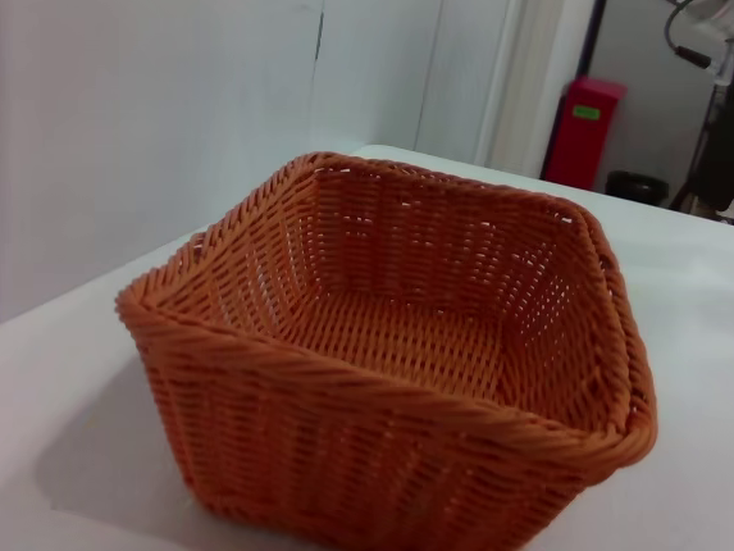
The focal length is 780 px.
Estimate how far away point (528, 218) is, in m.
0.493
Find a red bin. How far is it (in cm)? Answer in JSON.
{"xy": [583, 130], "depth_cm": 255.8}
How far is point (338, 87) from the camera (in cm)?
79.6
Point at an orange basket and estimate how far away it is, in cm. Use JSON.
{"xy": [393, 359], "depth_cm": 45.2}
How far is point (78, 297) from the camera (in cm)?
49.3
